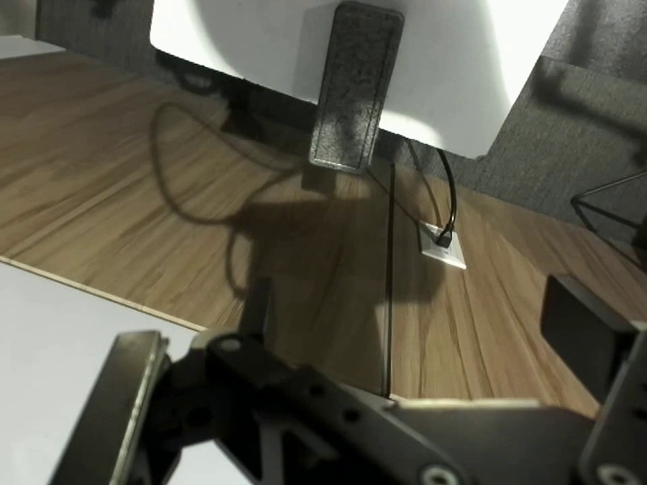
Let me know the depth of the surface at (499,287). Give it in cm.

80.4 centimeters

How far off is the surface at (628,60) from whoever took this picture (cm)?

43.8 centimeters

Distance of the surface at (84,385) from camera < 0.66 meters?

yes

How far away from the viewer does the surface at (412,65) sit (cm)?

39.0 centimeters

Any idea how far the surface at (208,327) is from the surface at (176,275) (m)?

0.099 meters

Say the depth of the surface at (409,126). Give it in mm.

410 millimeters

